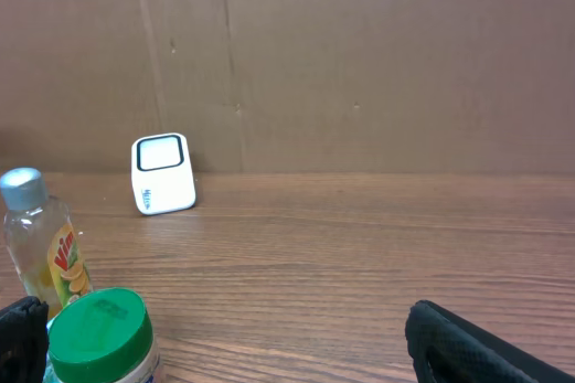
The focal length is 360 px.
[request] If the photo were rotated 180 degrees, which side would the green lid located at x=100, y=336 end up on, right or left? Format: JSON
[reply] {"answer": "right"}
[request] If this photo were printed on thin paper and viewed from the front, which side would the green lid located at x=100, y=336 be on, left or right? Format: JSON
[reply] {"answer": "left"}
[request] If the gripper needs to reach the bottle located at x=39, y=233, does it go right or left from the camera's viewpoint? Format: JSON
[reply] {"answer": "left"}
